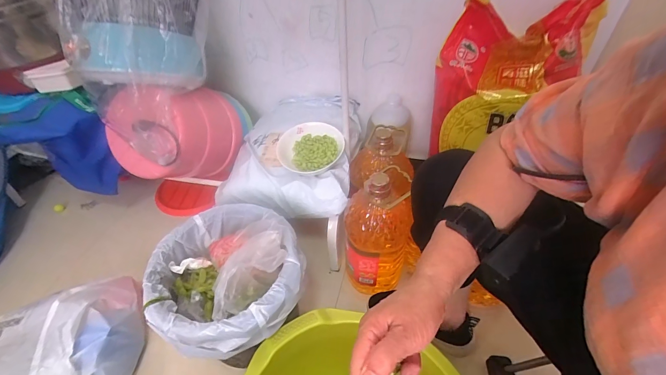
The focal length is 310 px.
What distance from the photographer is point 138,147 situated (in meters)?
0.761

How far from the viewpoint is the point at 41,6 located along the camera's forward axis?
2.956ft

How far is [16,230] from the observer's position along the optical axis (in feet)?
3.521

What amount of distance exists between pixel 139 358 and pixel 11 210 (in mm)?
880

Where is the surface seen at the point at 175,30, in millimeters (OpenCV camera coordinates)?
(-372, -369, 730)

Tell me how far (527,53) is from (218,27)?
0.852m

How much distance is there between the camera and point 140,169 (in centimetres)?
81.4

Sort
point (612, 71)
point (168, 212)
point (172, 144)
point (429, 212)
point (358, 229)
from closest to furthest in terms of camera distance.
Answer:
point (612, 71) → point (429, 212) → point (358, 229) → point (172, 144) → point (168, 212)

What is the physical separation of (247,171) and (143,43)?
0.369m

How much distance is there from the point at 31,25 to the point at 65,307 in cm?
82.4

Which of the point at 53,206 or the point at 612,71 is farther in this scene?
the point at 53,206

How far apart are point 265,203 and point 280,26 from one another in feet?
1.656

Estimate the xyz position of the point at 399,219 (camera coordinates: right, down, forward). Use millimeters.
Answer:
(148, 72, 691)

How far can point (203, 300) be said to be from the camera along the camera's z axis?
585mm

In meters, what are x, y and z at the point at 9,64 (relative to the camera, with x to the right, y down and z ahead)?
(-0.949, -0.363, 0.909)

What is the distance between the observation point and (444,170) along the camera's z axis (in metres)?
0.503

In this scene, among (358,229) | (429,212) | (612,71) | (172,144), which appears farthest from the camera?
(172,144)

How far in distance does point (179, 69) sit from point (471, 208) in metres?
0.738

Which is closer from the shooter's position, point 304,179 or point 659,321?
point 659,321

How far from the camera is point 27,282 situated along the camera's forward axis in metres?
1.011

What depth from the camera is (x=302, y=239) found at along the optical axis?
3.181 feet

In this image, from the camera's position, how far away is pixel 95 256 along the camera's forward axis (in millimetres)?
1114

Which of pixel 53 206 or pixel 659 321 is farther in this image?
pixel 53 206
